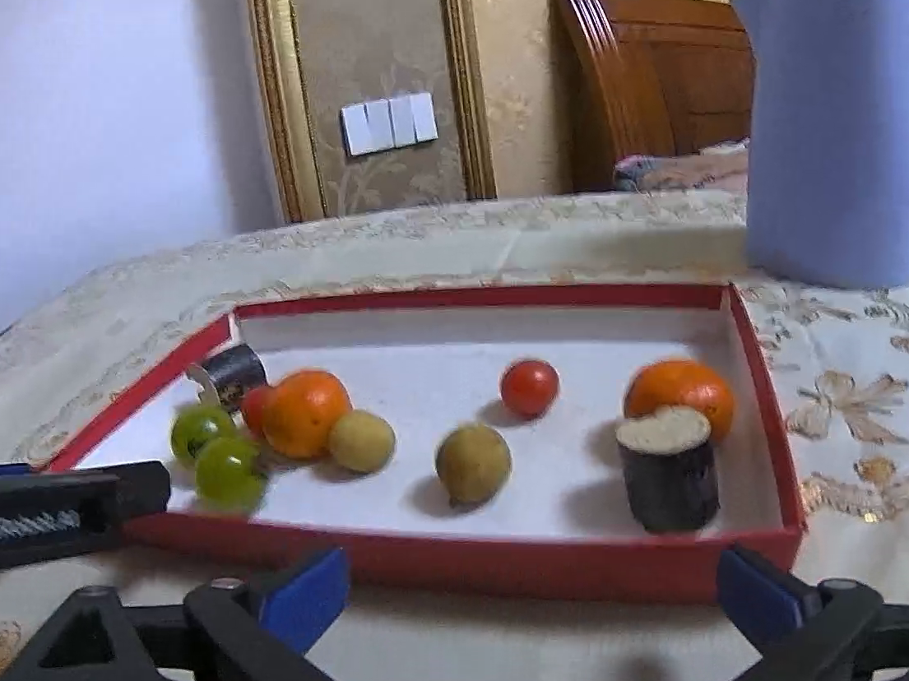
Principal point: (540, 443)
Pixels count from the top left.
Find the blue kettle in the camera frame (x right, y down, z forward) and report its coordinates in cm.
(21.0, -18.6, 35.2)

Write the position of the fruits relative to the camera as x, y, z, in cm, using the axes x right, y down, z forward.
(-2.1, 2.3, 22.4)

